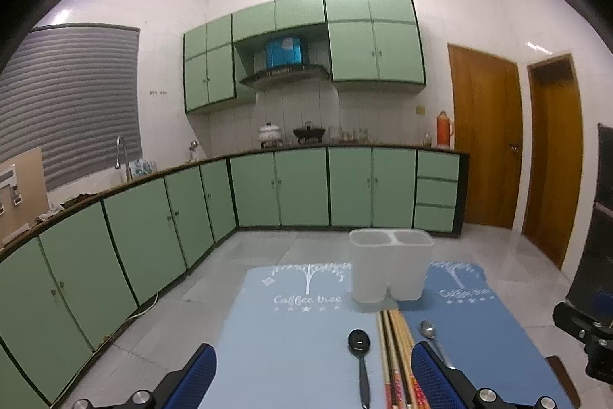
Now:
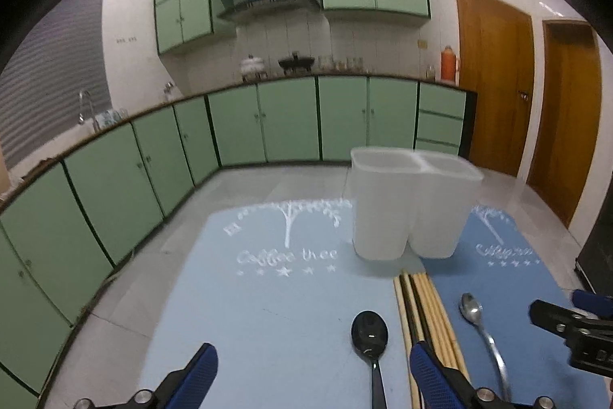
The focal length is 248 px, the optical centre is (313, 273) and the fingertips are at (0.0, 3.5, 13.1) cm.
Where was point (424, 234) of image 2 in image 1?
[397, 286]
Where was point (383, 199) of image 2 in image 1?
[367, 264]
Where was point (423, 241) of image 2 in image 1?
[397, 290]
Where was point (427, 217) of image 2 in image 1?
[397, 274]
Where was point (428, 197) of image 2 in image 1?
[397, 261]
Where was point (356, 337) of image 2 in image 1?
[350, 343]
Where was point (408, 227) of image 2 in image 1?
[386, 281]
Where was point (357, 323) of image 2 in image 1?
[351, 335]
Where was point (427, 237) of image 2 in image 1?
[399, 287]
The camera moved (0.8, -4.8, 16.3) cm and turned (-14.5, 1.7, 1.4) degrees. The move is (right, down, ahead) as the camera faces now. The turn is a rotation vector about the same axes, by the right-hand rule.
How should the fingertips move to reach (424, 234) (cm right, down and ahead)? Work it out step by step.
In image 1: (397, 286)
Lens distortion: too large to triangulate
Depth ≈ 27.9 cm
Right of the camera ≈ 13.6 cm
Down from the camera ≈ -4.7 cm
Offset = (right, down, depth) - fingertips = (13.6, -4.7, 27.9) - (0.0, 3.5, 13.1) = (13.6, -8.2, 14.8) cm
Between the fingers? no
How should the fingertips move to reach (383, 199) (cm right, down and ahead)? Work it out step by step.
In image 1: (367, 264)
Lens distortion: too large to triangulate
Depth ≈ 23.7 cm
Right of the camera ≈ 7.1 cm
Down from the camera ≈ -7.5 cm
Offset = (right, down, depth) - fingertips = (7.1, -7.5, 23.7) - (0.0, 3.5, 13.1) = (7.1, -11.0, 10.6) cm
Between the fingers? no
